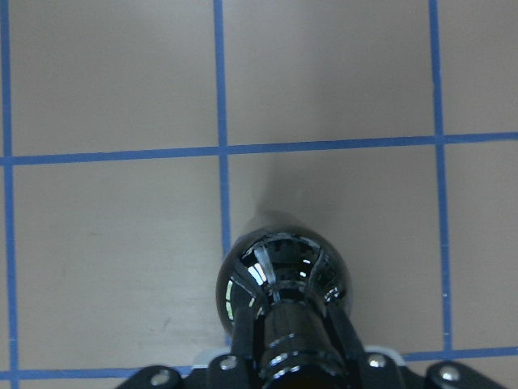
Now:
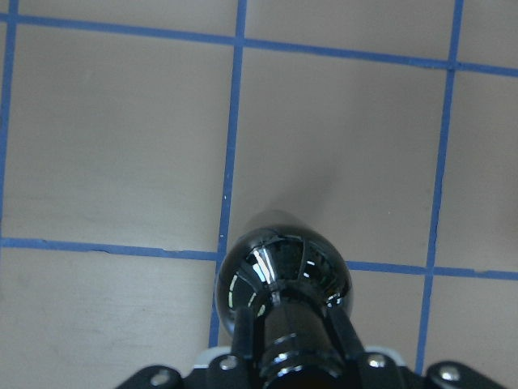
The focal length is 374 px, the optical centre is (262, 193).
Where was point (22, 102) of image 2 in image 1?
[241, 229]
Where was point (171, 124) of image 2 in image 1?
[384, 230]
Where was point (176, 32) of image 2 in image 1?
[377, 141]
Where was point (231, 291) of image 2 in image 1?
moved
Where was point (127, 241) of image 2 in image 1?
hidden
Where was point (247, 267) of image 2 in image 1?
moved
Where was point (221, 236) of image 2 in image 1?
[446, 333]
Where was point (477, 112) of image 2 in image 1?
out of view
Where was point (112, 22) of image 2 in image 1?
[315, 140]
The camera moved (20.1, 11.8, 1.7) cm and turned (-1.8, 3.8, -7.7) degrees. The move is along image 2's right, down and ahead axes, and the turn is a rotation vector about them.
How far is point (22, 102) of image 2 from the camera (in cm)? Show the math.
Same point in image 1: (241, 229)
Lens distortion: small
Without the rotation = (241, 229) rotated by (1.8, -3.8, 7.7) degrees = (212, 213)
Parallax in x = 212 − 22 = 190 px
Pixels from centre = 212 − 262 = -50 px
Depth = (focal length × move right − pixels from centre × move ahead) ÷ parallax = (374 × 20.1 − (-50) × 1.7) ÷ 190 = (7517.4 − (-85)) ÷ 190 = 7602.4 ÷ 190 = 40.0 cm
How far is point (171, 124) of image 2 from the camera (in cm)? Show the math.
Same point in image 1: (384, 230)
Lens distortion: small
Without the rotation = (384, 230) rotated by (1.8, -3.8, 7.7) degrees = (352, 232)
Parallax in x = 352 − 171 = 181 px
Pixels from centre = 352 − 262 = 90 px
Depth = (focal length × move right − pixels from centre × move ahead) ÷ parallax = (374 × 20.1 − 90 × 1.7) ÷ 181 = (7517.4 − 153) ÷ 181 = 7364.4 ÷ 181 = 40.7 cm
